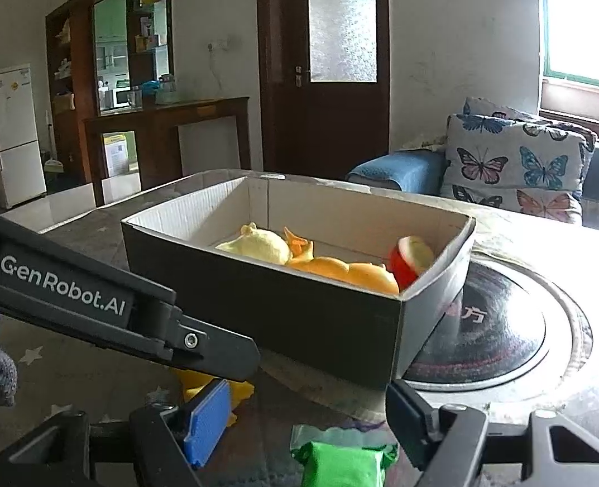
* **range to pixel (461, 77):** 180.9cm
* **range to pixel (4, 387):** 10.2cm
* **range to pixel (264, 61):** 241.3cm
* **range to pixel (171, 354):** 13.1cm
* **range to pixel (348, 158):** 246.1cm
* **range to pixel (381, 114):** 211.7cm
